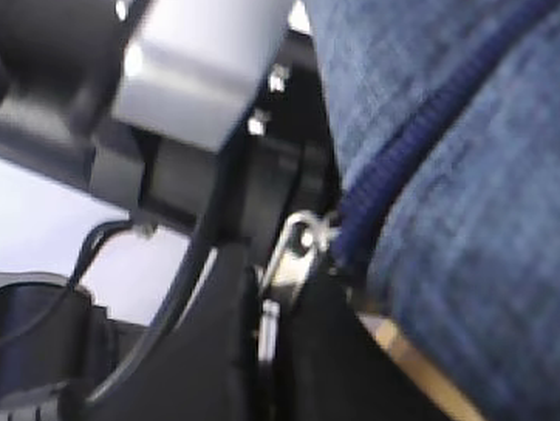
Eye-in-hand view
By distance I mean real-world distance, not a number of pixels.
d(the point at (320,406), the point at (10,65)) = 179 mm
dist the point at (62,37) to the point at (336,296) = 154 mm
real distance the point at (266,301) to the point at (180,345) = 17 mm
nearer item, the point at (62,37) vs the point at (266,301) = the point at (266,301)
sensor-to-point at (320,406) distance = 77 mm
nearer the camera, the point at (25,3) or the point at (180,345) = the point at (180,345)
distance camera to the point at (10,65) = 222 mm
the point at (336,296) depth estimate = 100 mm
